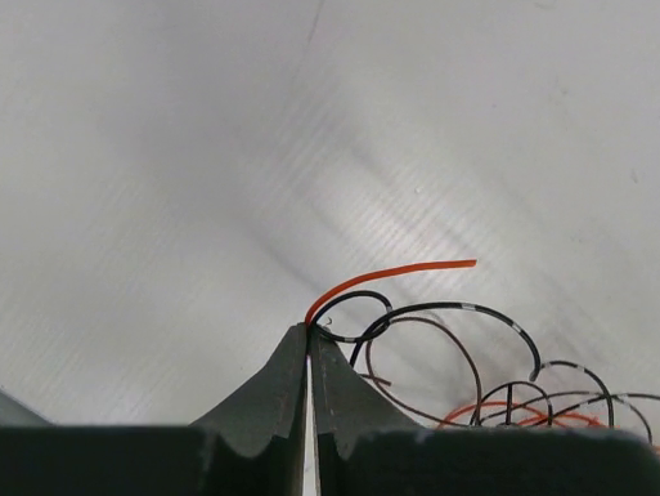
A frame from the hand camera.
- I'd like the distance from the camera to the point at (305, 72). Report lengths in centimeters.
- ~20.3 centimetres
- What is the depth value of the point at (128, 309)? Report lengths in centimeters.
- ~22.5 centimetres
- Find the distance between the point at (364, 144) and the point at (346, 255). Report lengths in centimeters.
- ~4.8 centimetres
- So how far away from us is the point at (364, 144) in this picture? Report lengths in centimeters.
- ~21.2 centimetres
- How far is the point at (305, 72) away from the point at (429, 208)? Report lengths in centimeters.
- ~7.5 centimetres
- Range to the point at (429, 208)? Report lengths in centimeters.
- ~22.1 centimetres
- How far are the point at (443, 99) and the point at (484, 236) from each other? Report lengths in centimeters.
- ~6.1 centimetres
